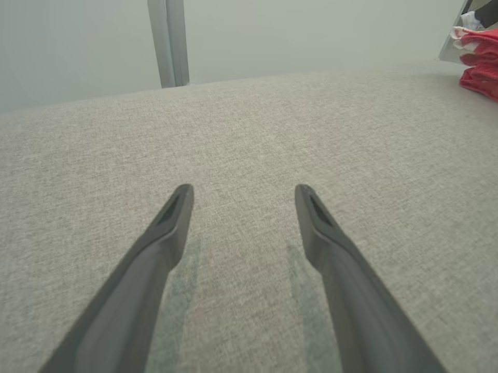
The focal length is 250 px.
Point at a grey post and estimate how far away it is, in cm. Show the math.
Location: (169, 42)
Opposite edges: (154, 44), (185, 41)
Size in pixels = sqrt((185 - 154)**2 + (44 - 41)**2) = 31 px
Actual size ~ 6.8 cm
Distance = focal length * actual size / size in pixels = 250 * 6.8 / 31 = 54.8 cm
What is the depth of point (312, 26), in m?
0.657
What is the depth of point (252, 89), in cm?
28.9
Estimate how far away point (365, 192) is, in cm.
15.5
